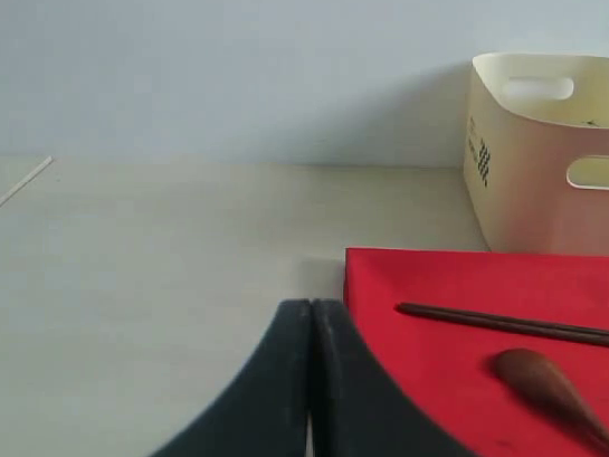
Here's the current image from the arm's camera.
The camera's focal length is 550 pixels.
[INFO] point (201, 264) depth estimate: 50.4 centimetres
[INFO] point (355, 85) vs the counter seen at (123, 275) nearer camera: the counter seen at (123, 275)
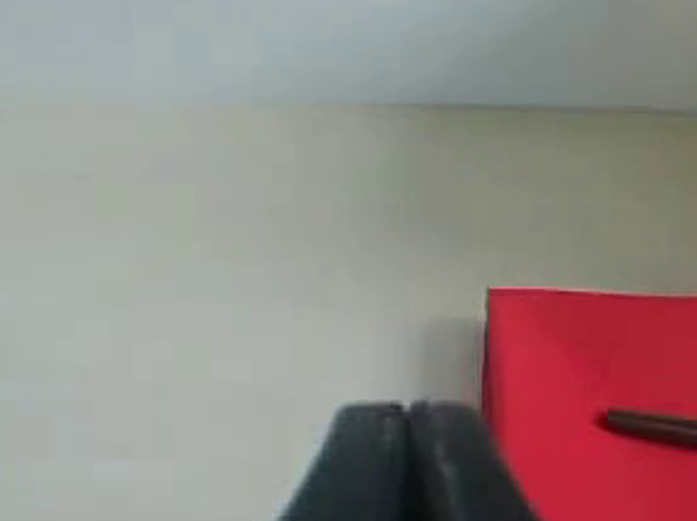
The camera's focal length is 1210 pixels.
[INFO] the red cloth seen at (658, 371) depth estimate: 45.7 centimetres
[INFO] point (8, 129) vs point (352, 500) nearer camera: point (352, 500)
